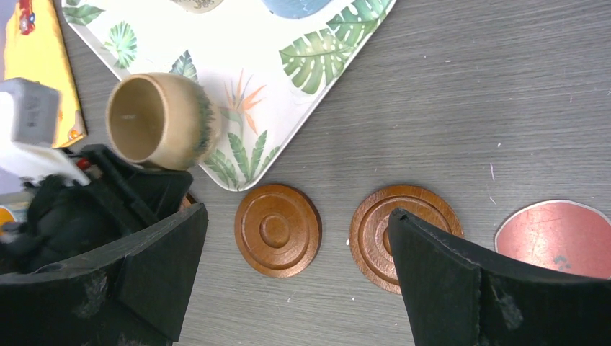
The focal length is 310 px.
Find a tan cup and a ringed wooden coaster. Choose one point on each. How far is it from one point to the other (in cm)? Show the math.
Tan cup: pixel (153, 102), depth ≈ 33.4 cm
Ringed wooden coaster: pixel (279, 226), depth ≈ 36.3 cm
Offset in the image plane ≈ 19.1 cm
Depth offset = 36.3 - 33.4 = 2.9 cm
Distance = sqrt(offset in the image plane^2 + depth offset^2) = sqrt(19.1^2 + 2.9^2) = 19.3 cm
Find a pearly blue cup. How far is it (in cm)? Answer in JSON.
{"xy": [291, 14], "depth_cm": 34.4}
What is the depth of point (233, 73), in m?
0.377
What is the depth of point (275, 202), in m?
0.360
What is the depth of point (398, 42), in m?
0.310
